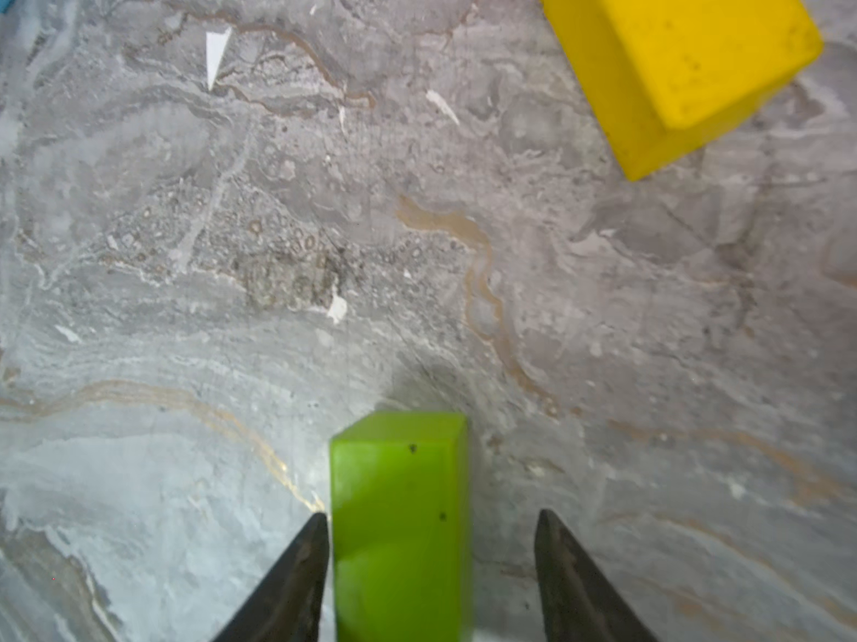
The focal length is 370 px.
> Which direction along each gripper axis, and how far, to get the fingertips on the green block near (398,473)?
9 mm left, 24 mm up and 4 mm back
